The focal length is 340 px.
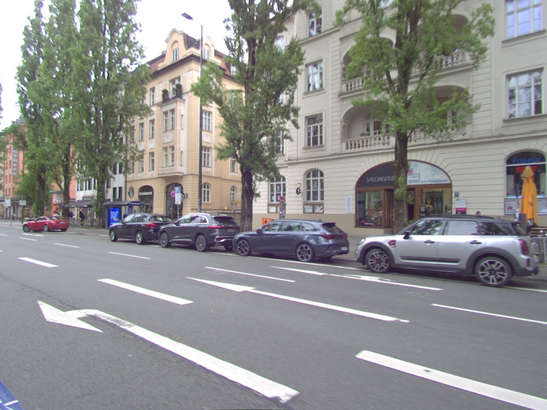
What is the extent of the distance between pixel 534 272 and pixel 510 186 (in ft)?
43.7

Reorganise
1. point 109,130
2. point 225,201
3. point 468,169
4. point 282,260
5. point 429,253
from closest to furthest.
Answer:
point 429,253 → point 282,260 → point 468,169 → point 109,130 → point 225,201

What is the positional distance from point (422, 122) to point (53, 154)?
37.3 m

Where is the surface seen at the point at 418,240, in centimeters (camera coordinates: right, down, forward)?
(369, 87, 895)

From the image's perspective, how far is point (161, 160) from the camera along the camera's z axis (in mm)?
38061

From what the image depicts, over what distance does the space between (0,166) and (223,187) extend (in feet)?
219

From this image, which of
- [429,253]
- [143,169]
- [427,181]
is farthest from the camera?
[143,169]

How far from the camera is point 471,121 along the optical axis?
18986 mm

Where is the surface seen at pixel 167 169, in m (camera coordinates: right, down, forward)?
(-11.78, -3.87, 37.31)

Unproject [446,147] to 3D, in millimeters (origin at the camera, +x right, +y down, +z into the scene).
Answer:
(9649, -3115, 19729)

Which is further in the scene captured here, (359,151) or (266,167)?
(359,151)

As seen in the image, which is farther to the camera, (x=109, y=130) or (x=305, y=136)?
(x=109, y=130)

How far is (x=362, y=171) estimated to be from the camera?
22.7 metres

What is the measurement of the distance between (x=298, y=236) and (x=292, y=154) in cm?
1518

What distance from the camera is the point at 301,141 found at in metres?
25.7

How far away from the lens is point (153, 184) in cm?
4049

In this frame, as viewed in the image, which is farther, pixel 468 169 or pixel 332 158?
pixel 332 158

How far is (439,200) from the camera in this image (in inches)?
833

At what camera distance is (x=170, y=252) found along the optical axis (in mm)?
13664

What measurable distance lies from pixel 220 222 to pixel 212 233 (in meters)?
0.52

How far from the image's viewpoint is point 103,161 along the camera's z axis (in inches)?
1290

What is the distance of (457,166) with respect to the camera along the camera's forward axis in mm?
19383

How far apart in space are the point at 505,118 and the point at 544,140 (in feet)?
6.46
